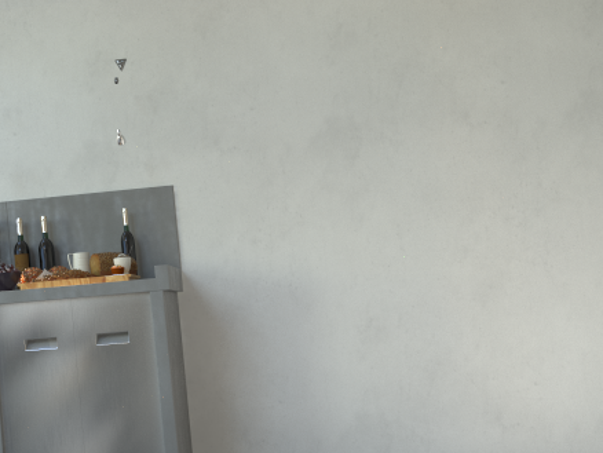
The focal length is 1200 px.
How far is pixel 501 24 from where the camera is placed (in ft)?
17.8

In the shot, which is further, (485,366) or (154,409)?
(485,366)

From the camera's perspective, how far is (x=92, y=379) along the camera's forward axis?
4.77 m

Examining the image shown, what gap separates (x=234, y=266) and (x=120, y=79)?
99 cm

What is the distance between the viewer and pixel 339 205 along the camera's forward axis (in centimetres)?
537

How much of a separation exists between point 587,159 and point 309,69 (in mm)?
1235

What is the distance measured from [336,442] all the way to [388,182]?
1.16 m

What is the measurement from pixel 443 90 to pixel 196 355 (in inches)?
62.6

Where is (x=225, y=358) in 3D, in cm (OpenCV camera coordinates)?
(-35, 58, 532)

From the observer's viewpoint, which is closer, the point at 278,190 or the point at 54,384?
the point at 54,384

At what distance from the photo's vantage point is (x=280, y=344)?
210 inches

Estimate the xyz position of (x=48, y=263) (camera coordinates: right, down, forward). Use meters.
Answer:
(-1.12, 0.16, 5.24)

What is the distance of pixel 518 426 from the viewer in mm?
5307

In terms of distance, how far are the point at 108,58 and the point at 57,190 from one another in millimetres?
644

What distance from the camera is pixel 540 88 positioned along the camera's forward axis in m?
5.41

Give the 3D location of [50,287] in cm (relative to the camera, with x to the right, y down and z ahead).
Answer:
(-102, 25, 480)

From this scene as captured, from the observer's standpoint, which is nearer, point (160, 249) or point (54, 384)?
point (54, 384)

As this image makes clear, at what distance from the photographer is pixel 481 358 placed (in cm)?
533

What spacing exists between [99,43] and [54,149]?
525 millimetres

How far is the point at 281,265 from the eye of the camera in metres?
5.35

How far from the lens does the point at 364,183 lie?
5377 mm
